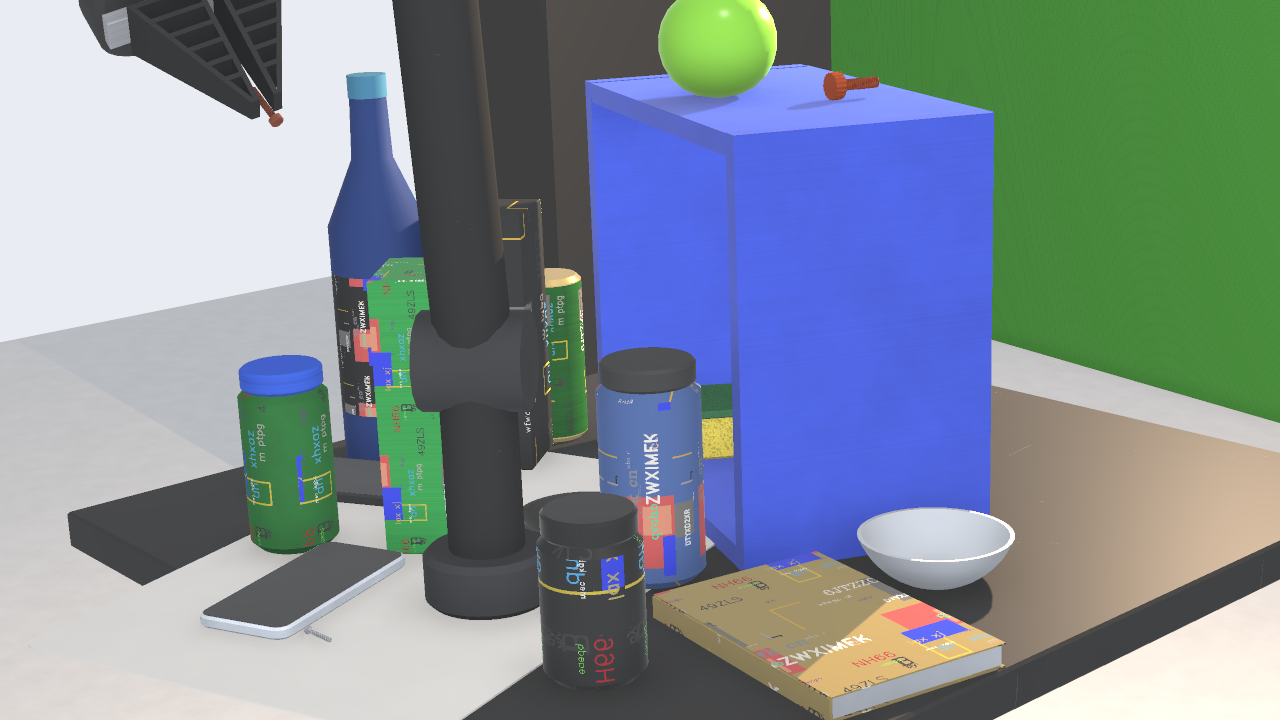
How far apart are the phone @ (302, 590) and the jar @ (592, 591) in real space, point to point?
A: 45 cm
B: 148 cm
C: 25 cm
D: 82 cm
C
How far apart are the spot at (90, 520) and the bolt @ (841, 85) in real space, point to point?
A: 126 cm
B: 63 cm
B
How far apart are the spot at (334, 431) and the spot at (280, 375) in real space, point to point?
A: 349 cm
B: 516 cm
A
How far apart are the spot at (521, 341) and the spot at (821, 548) in real space, point to point?
A: 26 cm
B: 42 cm
A
